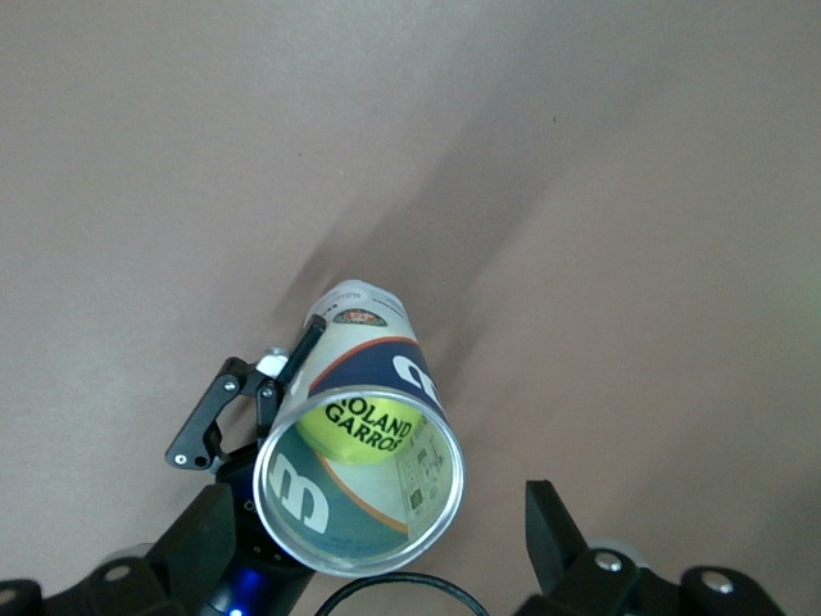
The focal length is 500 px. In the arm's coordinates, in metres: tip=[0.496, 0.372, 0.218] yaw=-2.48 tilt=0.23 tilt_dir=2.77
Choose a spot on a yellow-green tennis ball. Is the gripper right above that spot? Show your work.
Yellow-green tennis ball: at (354, 430)
Where the gripper would land: (370, 397)
Offset right in the picture ≈ -0.008 m
Offset up in the picture ≈ -0.019 m
Picture right, in the arm's axes = (cos(yaw), sin(yaw)) = (cos(-2.48), sin(-2.48)) = (-0.789, -0.614)
Picture up, in the arm's axes = (-sin(yaw), cos(yaw)) = (0.614, -0.789)
Move = offset right × picture right + offset up × picture up = -0.008 × (-0.789, -0.614) + (-0.019) × (0.614, -0.789) = (-0.005, 0.020) m
New position = tip + move = (0.496, 0.372) + (-0.005, 0.020) = (0.491, 0.392) m
Distance to move = √((-0.005)² + 0.020²) = 0.021 m
Lined up (within 0.02 m)? 0.021 ≥ 0.02, so no
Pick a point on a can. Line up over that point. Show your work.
Can: at (357, 493)
Where the gripper would land: (370, 397)
Offset right in the picture ≈ -0.008 m
Offset up in the picture ≈ -0.044 m
Picture right, in the arm's axes = (cos(yaw), sin(yaw)) = (cos(-2.48), sin(-2.48)) = (-0.789, -0.614)
Picture up, in the arm's axes = (-sin(yaw), cos(yaw)) = (0.614, -0.789)
Move = offset right × picture right + offset up × picture up = -0.008 × (-0.789, -0.614) + (-0.044) × (0.614, -0.789) = (-0.021, 0.040) m
New position = tip + move = (0.496, 0.372) + (-0.021, 0.040) = (0.475, 0.412) m
Distance to move = √((-0.021)² + 0.040²) = 0.045 m
Lined up before the move (within 0.02 m)? 0.045 ≥ 0.02, so no
